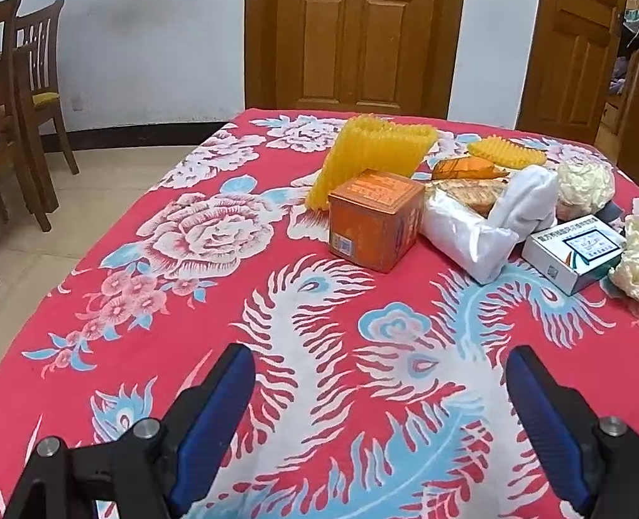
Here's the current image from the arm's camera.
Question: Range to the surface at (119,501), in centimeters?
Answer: Somewhere near 5.4 cm.

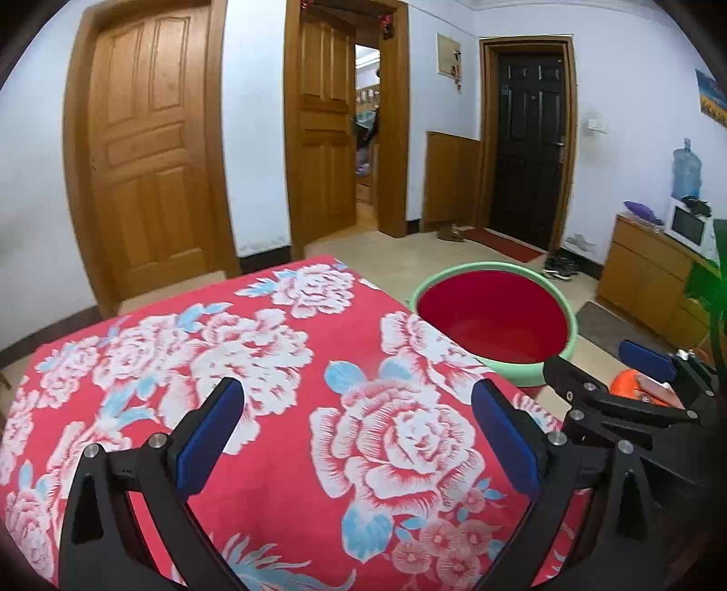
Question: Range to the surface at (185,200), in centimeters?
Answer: Somewhere near 138.3 cm.

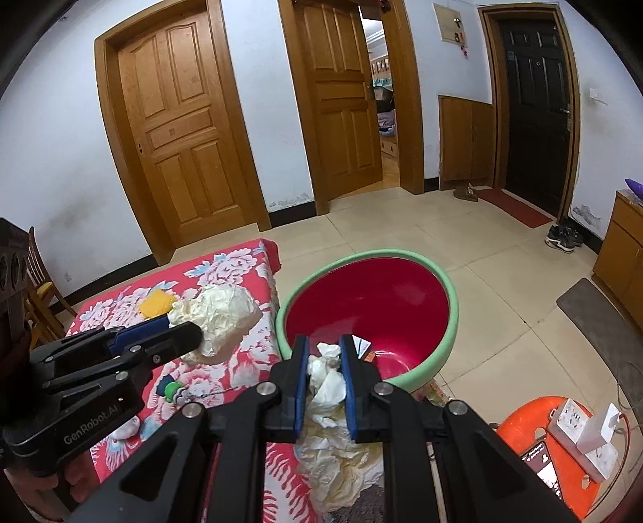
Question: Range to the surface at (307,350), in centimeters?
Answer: Somewhere near 11.0 cm.

